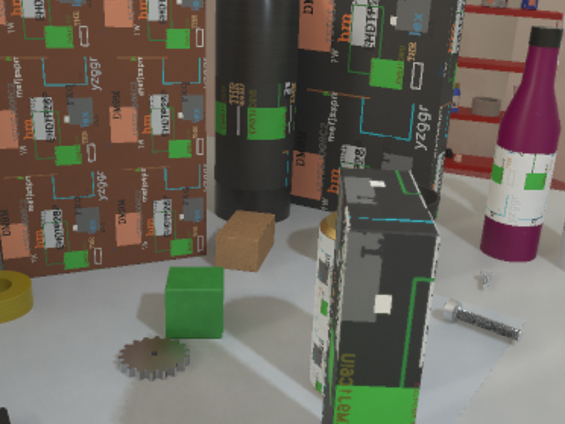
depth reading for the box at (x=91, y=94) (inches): 23.7
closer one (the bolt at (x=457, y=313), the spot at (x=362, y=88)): bolt at (x=457, y=313)
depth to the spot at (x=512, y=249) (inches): 27.9
